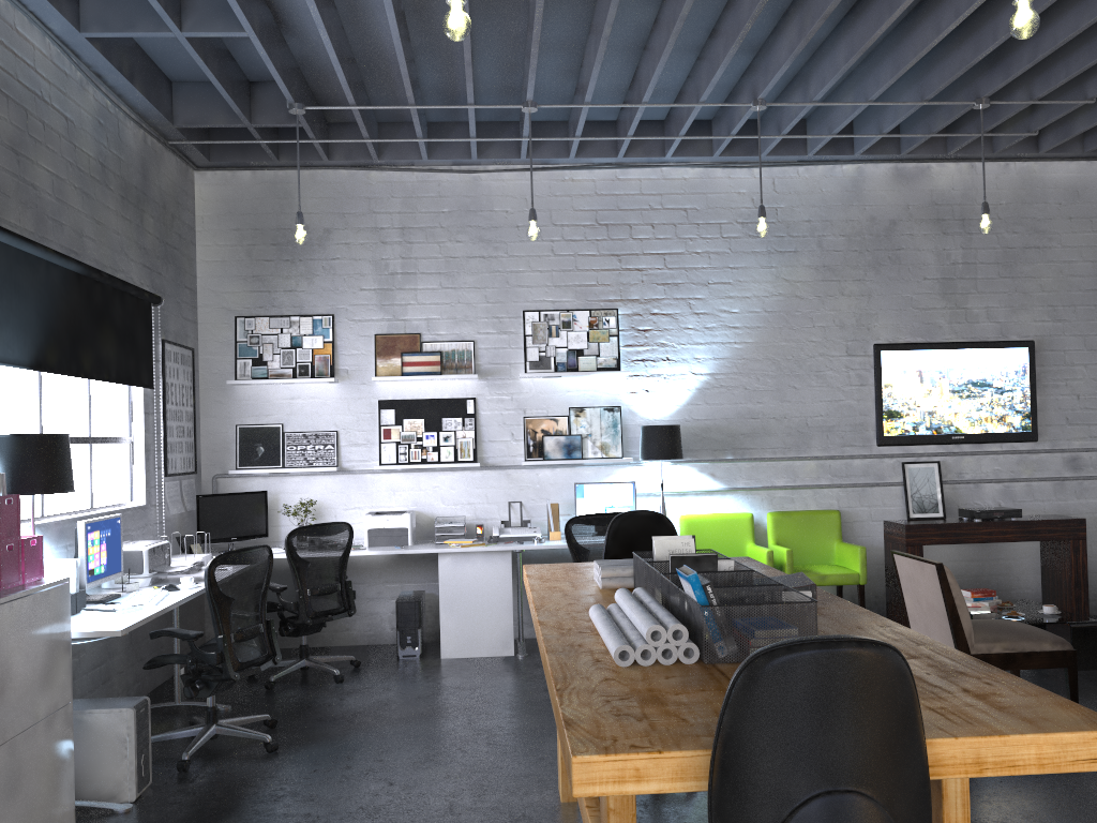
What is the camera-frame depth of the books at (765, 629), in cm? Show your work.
Opposite edges: (735, 628), (798, 628)
True size across the line of sight ≈ 17.6 cm
Apparent size = 798 − 735 = 63 px
Focal length ≈ 950 px
Distance = focal length × true size / apparent size = 950 × 17.6 / 63 = 265.4 cm
